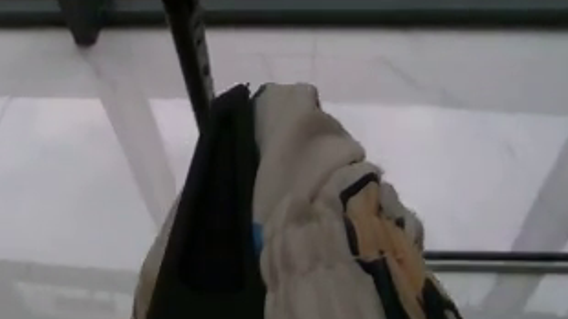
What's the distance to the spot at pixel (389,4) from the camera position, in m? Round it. 1.54
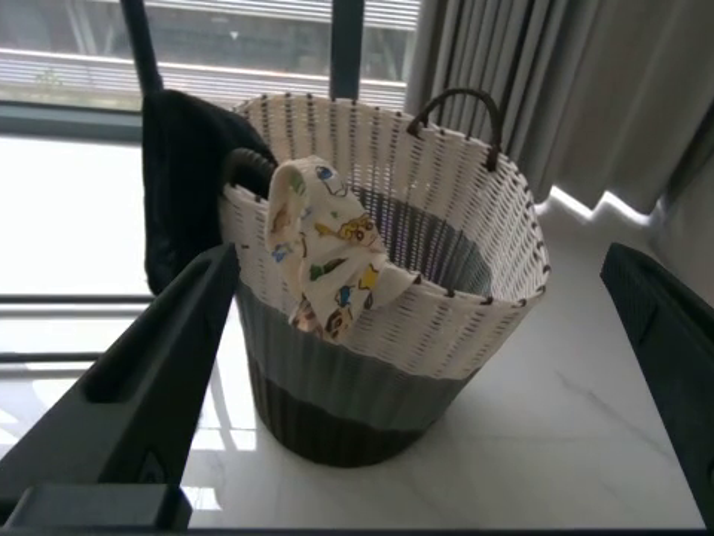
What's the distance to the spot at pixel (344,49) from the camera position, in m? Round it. 1.26
